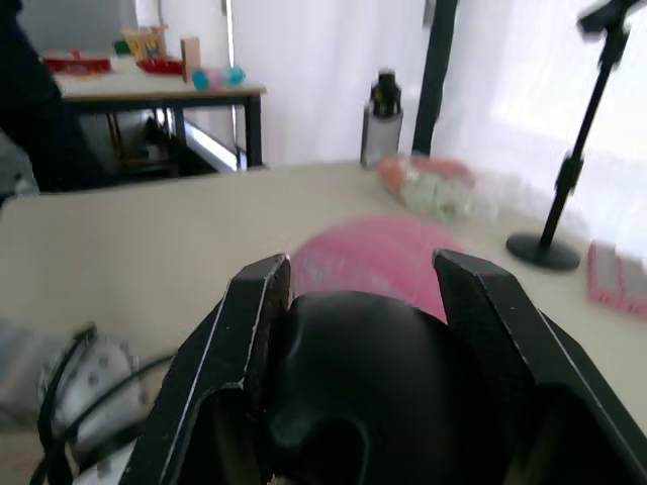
Looking at pixel [433, 128] and pixel [265, 278], the one further back is pixel [433, 128].
As the crow flies, pixel [433, 128] to pixel [87, 407] is 98.8 centimetres.
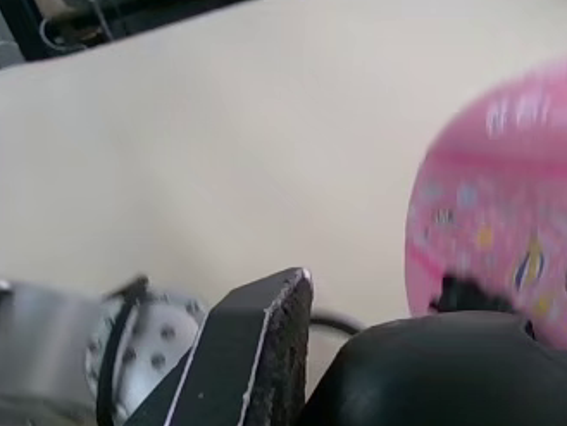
Looking at pixel [421, 190] and pixel [407, 394], the one further back is pixel [421, 190].
As the crow flies, pixel [431, 181] to pixel [212, 21] is 55.3 centimetres.
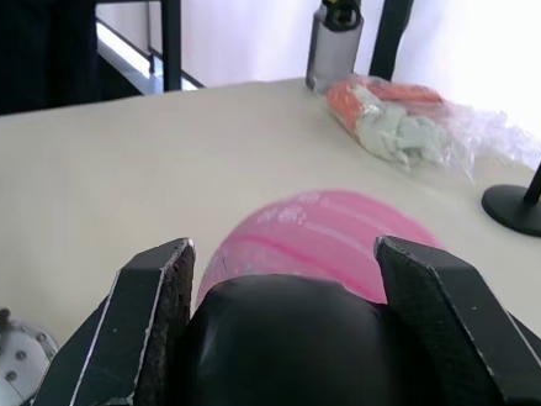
Looking at pixel [355, 38] and pixel [112, 298], the one further back is pixel [355, 38].
As the crow flies, pixel [78, 369] to pixel [316, 32] is 84.6 centimetres.
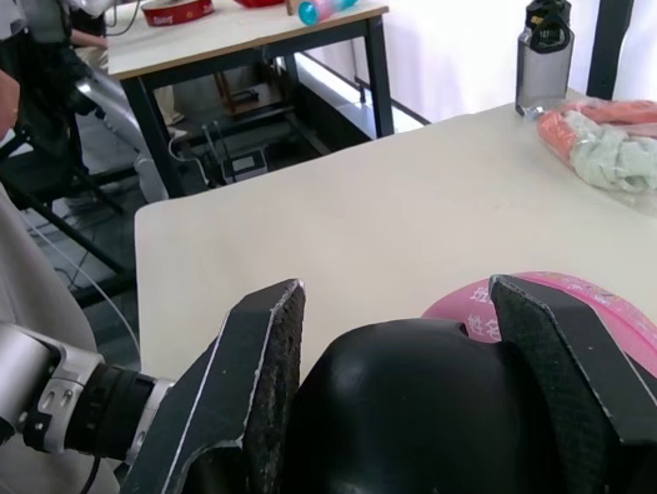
Looking at pixel [577, 184] and the black handle at [412, 454], the one further back is pixel [577, 184].
As the crow flies, the black handle at [412, 454] to pixel [577, 184] is 69.4 centimetres.
